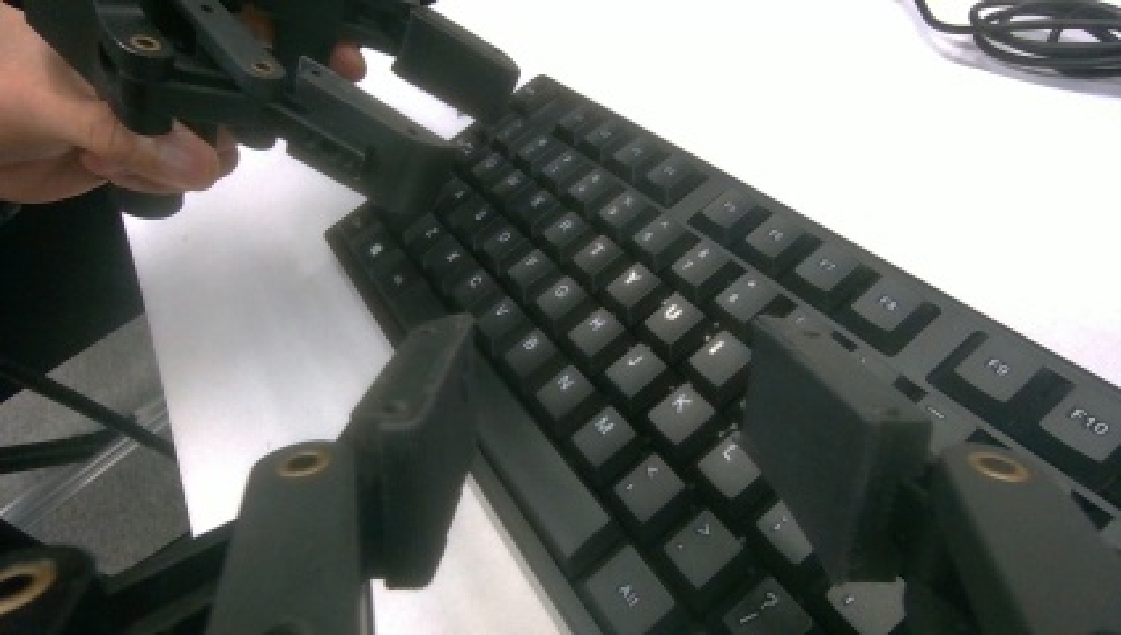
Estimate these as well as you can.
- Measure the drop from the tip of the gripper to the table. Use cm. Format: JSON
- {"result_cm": 6.8}
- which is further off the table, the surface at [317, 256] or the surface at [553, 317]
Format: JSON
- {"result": "surface at [553, 317]"}
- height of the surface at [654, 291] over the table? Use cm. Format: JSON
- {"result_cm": 2.1}
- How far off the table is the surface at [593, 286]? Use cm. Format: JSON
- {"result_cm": 1.9}
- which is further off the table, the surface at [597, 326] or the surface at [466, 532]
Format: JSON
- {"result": "surface at [597, 326]"}
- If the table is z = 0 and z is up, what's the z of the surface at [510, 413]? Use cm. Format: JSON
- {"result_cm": 1.8}
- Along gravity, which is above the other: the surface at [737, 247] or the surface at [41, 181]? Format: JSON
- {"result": "surface at [41, 181]"}
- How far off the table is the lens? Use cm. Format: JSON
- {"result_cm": 16.1}
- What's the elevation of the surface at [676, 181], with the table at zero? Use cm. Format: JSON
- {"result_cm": 2.3}
